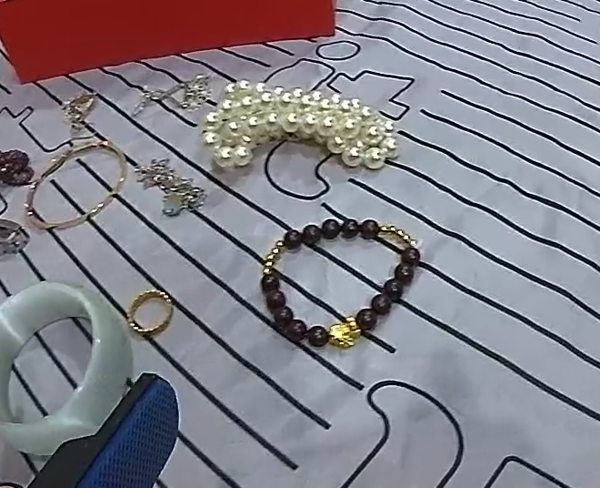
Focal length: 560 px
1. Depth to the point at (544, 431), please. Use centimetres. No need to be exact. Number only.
17
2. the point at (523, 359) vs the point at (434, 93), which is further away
point at (434, 93)
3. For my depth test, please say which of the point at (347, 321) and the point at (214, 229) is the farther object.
point at (214, 229)
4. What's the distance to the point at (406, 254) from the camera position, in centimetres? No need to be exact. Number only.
22
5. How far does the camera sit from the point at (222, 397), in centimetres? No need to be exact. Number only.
20
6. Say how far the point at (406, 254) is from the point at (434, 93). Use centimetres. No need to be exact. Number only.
10
